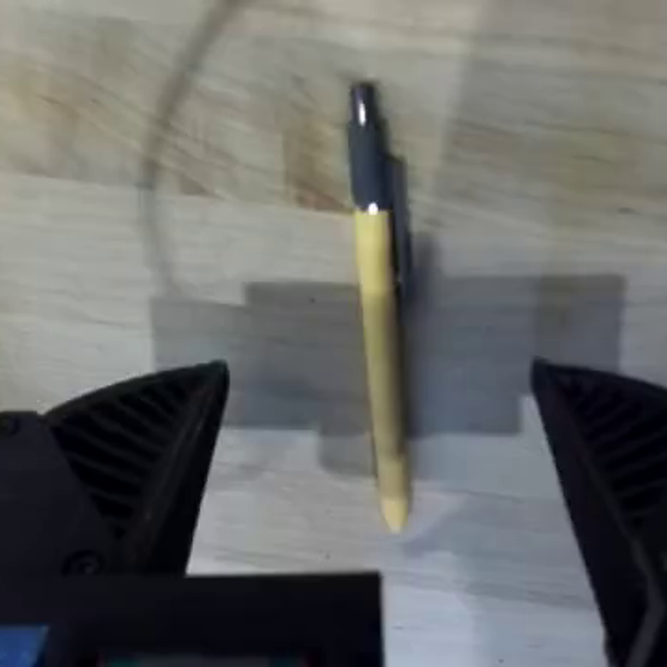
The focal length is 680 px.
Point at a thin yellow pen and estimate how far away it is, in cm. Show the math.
Location: (377, 304)
Opposite edges: (364, 83), (394, 531)
Span in the image = √((394 - 364)² + (531 - 83)²) = 449 px
Actual span ≈ 14.4 cm
Distance = focal length × actual span / span in the image = 680 × 14.4 / 449 = 21.8 cm
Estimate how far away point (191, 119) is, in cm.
19.2
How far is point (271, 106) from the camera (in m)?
0.189
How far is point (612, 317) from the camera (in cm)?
20.5
